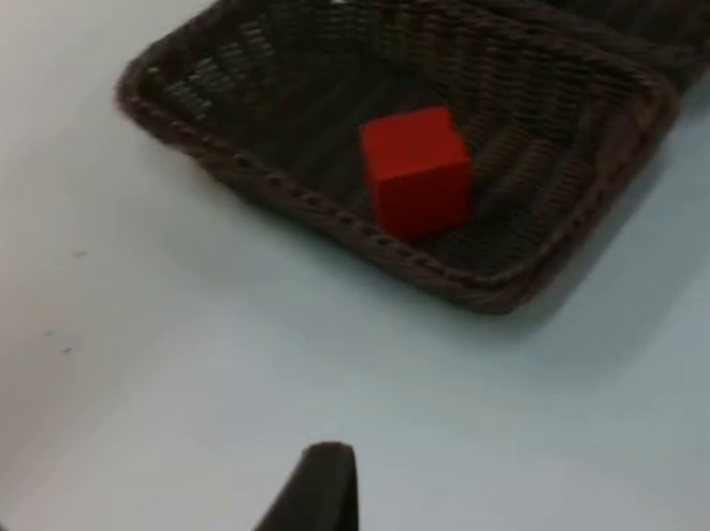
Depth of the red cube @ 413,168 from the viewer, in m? 0.475 m or so.
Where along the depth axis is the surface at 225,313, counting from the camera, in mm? Maybe 503 mm.
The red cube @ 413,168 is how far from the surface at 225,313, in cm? Roughly 13.1 cm in a straight line.
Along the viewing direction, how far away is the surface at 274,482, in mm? The depth is 433 mm.
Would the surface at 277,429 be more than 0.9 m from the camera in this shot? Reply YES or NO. NO
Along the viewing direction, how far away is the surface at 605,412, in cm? The depth is 44.2 cm.
